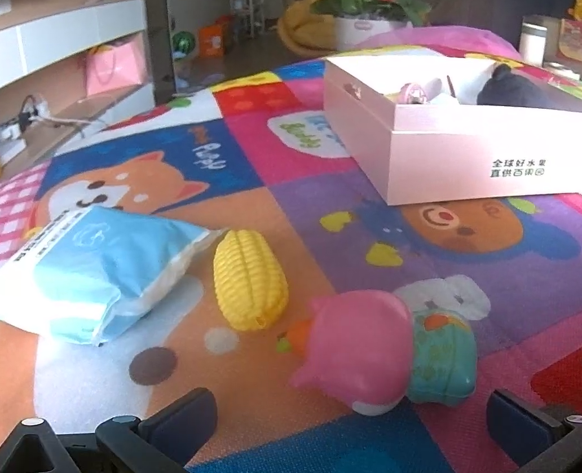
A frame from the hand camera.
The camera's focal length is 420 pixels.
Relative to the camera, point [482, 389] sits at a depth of 146 mm.
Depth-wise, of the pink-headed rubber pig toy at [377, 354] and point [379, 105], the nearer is the pink-headed rubber pig toy at [377, 354].
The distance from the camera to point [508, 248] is 224 mm.
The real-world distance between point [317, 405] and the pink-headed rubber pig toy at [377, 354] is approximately 36 mm.
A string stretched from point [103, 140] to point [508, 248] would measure 416 mm.
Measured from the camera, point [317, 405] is 150 mm away.
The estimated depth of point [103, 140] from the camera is 435 mm.
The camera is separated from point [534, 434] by 88 mm.
